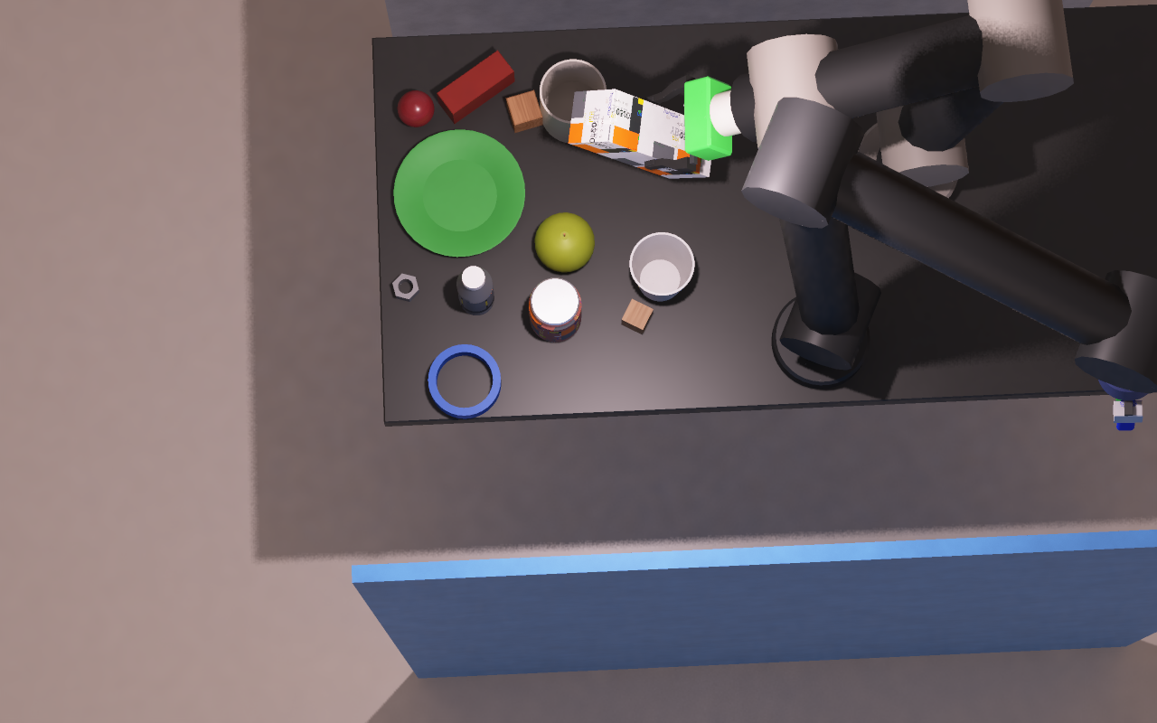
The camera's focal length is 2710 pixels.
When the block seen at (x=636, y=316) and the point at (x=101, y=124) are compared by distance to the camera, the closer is the block seen at (x=636, y=316).
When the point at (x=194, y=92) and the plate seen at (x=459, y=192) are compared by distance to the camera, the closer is the plate seen at (x=459, y=192).
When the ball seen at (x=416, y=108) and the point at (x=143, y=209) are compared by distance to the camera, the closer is the ball seen at (x=416, y=108).
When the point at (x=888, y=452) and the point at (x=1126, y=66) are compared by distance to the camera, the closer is the point at (x=1126, y=66).
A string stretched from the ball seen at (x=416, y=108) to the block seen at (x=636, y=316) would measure 1.3 feet.
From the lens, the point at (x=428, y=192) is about 12.1 feet away.
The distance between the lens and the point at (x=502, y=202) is 12.1 feet.
